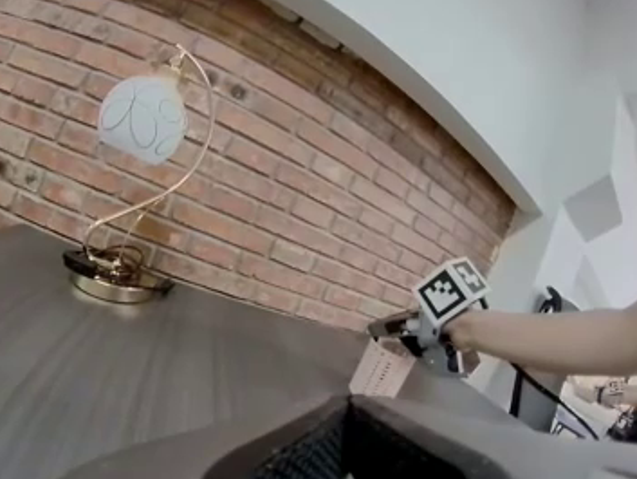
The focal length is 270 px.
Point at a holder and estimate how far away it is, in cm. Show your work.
Pixel: (381, 369)
Opposite edges: (359, 361), (403, 383)
Apparent span = sqrt((403 - 359)**2 + (383 - 361)**2) = 49 px
Real span ~ 8.4 cm
Distance from the camera = focal length * real span / apparent span = 270 * 8.4 / 49 = 46.3 cm
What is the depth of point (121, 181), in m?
0.470
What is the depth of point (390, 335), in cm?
41.7
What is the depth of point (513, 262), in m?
0.943
